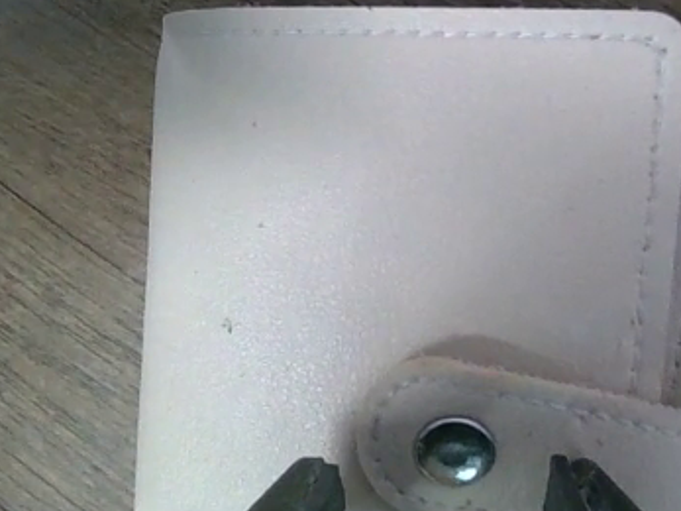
The z-distance from the camera to pixel column 154, row 205 is 11.1cm.
Pixel column 281, row 101 appears at a camera distance of 9.9cm.
For pixel column 53, row 299 versus pixel column 442, row 134, closer to the camera is pixel column 442, row 134.
Pixel column 154, row 205 and pixel column 526, row 132 sit about 5.3cm from each other.
The photo places pixel column 526, row 132 at a depth of 8.9cm.
In camera coordinates, pixel column 678, row 490 has a depth of 8.9cm.
Seen from the camera, pixel column 224, row 46 lies at a depth of 10.2cm.
